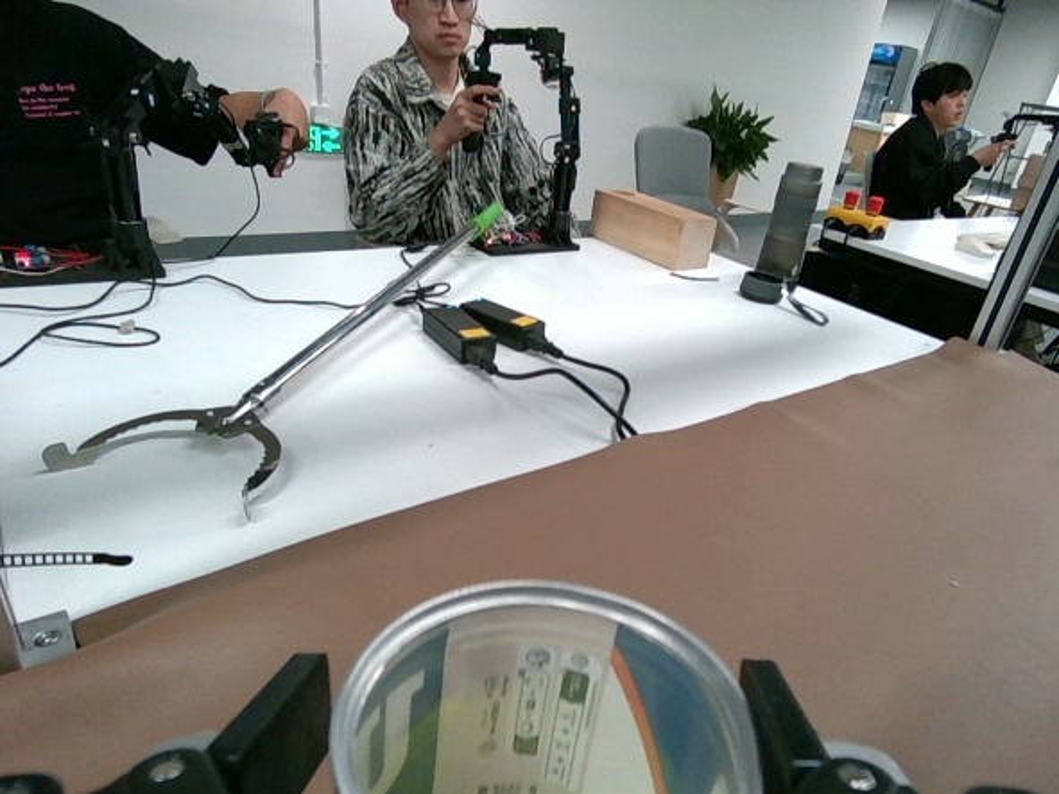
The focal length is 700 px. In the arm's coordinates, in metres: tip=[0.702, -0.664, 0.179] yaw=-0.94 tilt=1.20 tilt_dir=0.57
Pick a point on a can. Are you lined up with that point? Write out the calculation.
Can: at (527, 717)
Where the gripper would land if it went straight down: (535, 700)
Offset right in the image ≈ -0.002 m
Offset up in the image ≈ -0.004 m
Image right, in the arm's axes = (cos(yaw), sin(yaw)) = (cos(-0.94), sin(-0.94)) = (0.590, -0.808)
Image up, in the arm's axes = (-sin(yaw), cos(yaw)) = (0.808, 0.590)
Move = offset right · image right + offset up · image up = -0.002 · (0.590, -0.808) + (-0.004) · (0.808, 0.590) = (-0.004, -0.001) m
New position = tip + move = (0.702, -0.664) + (-0.004, -0.001) = (0.698, -0.665) m
Distance to move = √((-0.004)² + (-0.001)²) = 0.004 m
Lined up (within 0.02 m)? 0.004 < 0.02, so yes
